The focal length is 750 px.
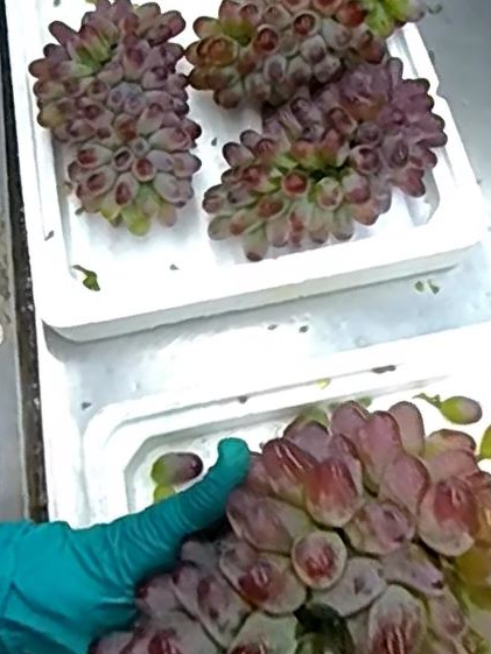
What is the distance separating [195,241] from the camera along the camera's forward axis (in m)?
0.527

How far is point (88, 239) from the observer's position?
0.536 metres

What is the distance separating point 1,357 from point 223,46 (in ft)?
0.845

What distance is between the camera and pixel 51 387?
52.7 centimetres

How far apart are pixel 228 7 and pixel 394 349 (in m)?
0.258

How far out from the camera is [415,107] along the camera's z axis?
0.458 metres

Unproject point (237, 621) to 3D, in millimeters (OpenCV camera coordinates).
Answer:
(-4, 100, 291)

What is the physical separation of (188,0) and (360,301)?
299 mm

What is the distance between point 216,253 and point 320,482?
0.275 m

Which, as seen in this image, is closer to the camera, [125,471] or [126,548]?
[126,548]

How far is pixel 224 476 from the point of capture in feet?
1.035

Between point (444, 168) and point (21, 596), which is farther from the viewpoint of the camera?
point (444, 168)

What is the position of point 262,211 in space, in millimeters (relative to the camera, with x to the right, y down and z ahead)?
(11, -75, 469)

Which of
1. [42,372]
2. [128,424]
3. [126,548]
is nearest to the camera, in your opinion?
[126,548]

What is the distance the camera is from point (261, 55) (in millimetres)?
487

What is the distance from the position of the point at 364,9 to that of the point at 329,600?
357 mm

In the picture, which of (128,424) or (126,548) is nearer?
(126,548)

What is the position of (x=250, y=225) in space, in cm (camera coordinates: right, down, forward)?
(0.3, -6.7, 47.7)

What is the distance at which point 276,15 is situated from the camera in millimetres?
484

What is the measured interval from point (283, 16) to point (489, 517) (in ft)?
1.143

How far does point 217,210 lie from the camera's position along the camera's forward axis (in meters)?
0.485

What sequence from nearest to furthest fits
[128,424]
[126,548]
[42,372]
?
[126,548]
[128,424]
[42,372]

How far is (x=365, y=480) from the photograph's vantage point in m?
0.301
